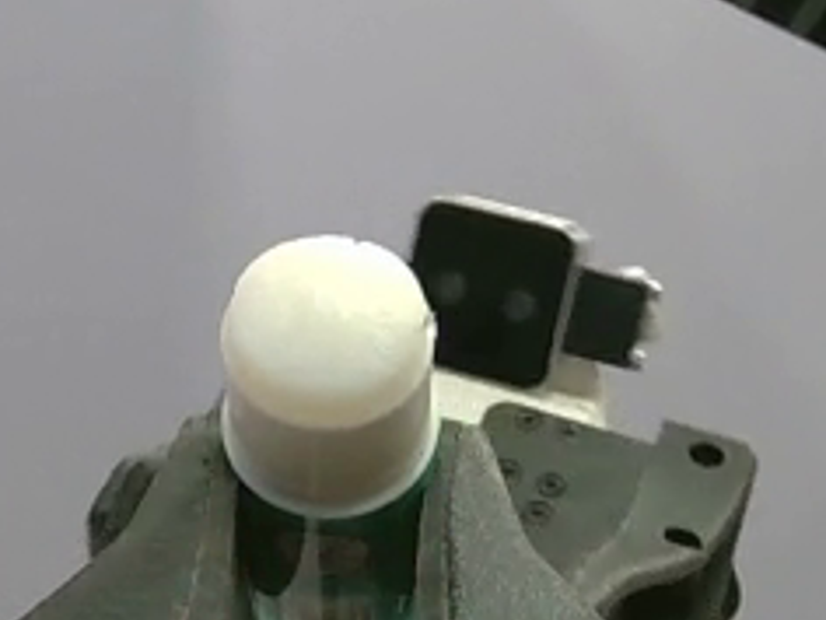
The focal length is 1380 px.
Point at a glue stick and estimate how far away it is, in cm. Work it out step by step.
Pixel: (323, 331)
Opposite edges: (239, 486), (421, 486)
Span in pixels = 421 - 239 = 182 px
Actual span: about 1.6 cm
Depth = focal length * actual span / span in pixels = 1380 * 1.6 / 182 = 12.1 cm
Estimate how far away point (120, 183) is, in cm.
87.9
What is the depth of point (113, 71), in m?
0.891
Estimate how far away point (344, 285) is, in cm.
11.3
